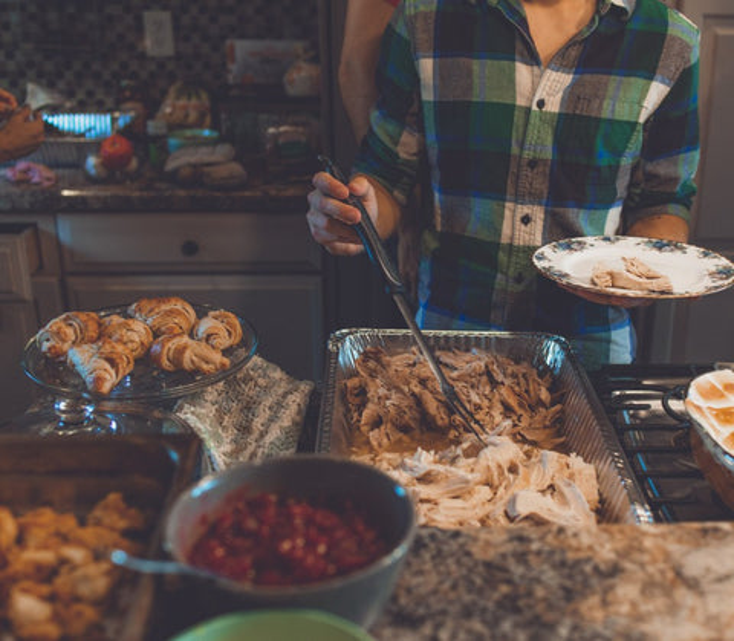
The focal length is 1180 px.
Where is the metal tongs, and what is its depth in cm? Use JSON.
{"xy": [401, 300], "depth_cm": 143.0}
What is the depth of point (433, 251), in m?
1.89
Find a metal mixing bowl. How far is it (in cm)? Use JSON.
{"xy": [302, 485], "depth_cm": 106.1}
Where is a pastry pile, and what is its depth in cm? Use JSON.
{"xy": [141, 340], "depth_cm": 146.2}
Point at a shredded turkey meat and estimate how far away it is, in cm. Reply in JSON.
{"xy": [451, 455], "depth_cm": 137.1}
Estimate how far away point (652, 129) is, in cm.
179.7
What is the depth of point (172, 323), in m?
1.50
